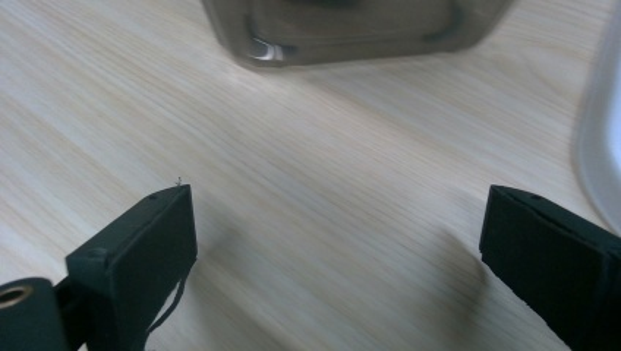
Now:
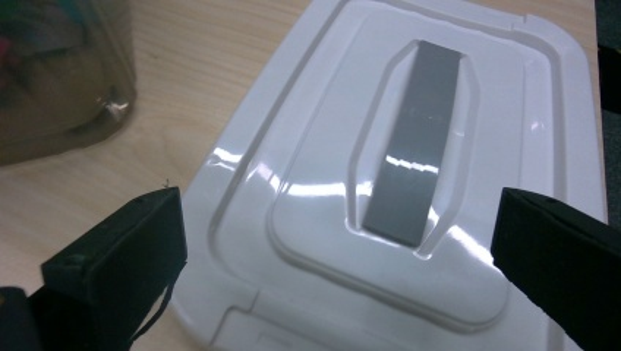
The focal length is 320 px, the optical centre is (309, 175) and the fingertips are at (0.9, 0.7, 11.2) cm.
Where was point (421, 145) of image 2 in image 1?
out of view
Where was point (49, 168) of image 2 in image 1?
[412, 69]
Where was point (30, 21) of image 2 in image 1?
out of view
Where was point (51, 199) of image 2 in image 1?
[428, 98]
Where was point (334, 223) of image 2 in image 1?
out of view
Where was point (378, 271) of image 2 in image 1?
out of view
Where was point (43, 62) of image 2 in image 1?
out of view
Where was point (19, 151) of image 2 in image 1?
[381, 48]
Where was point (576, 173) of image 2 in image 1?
out of view
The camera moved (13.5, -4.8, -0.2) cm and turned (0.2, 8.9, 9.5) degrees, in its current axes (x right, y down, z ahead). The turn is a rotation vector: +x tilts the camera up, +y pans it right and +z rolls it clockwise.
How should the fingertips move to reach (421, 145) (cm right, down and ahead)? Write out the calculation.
In image 1: out of view, so can't triangulate
Estimated depth ≈ 15.1 cm
Right of the camera = (x − centre x) × depth ÷ focal length = (421 − 309) × 15.1 ÷ 320 = 5.3 cm
Down from the camera = (y − centre y) × depth ÷ focal length = (145 − 175) × 15.1 ÷ 320 = -1.4 cm
From the fingertips = (right, down, depth) − fingertips = (5.3, -1.4, 15.1) − (0.9, 0.7, 11.2) = (4.4, -2.1, 3.9) cm
Between the fingers? no
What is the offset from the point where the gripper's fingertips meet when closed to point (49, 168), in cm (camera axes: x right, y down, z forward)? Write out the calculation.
In image 1: (412, 69)
Lens distortion: small
With the camera's turn undone = (412, 69) rotated by (-0.2, -8.9, -9.5) degrees = (342, 63)
Shift in x = 342 − 49 = 293 px
Pixels from centre = 342 − 309 = 33 px
Depth = (focal length × move right − pixels from centre × move ahead) ÷ shift = (320 × 13.5 − 33 × (-0.2)) ÷ 293 = (4320 − (-6.6)) ÷ 293 = 4326.6 ÷ 293 = 14.8 cm
Right of the camera ≈ -12.2 cm
Down from the camera ≈ -0.3 cm
From the fingertips = (right, down, depth) − fingertips = (-12.2, -0.3, 14.8) − (0.9, 0.7, 11.2) = (-13.1, -1.0, 3.6) cm
Between the fingers? no
